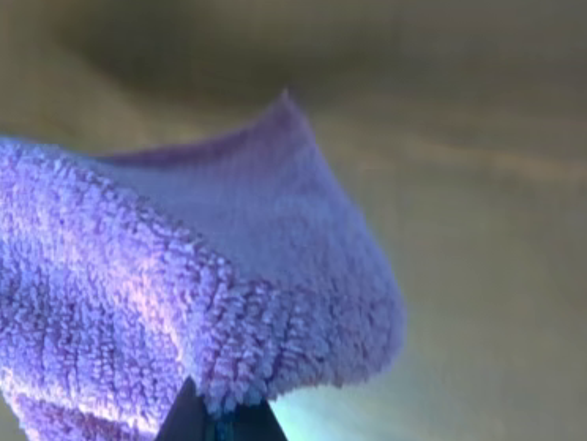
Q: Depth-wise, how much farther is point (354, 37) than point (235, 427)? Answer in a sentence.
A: The gap is 30.4 centimetres.
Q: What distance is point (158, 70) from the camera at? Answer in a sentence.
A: It's 40.5 centimetres away.
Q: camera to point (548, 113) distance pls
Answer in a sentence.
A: I'd estimate 34.7 centimetres.
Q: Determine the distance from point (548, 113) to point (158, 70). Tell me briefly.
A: approx 27.8 centimetres
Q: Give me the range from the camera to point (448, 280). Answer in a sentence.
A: I'd estimate 34.9 centimetres.
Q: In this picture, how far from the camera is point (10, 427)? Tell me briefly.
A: 40.0 centimetres from the camera.
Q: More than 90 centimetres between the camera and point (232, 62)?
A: no
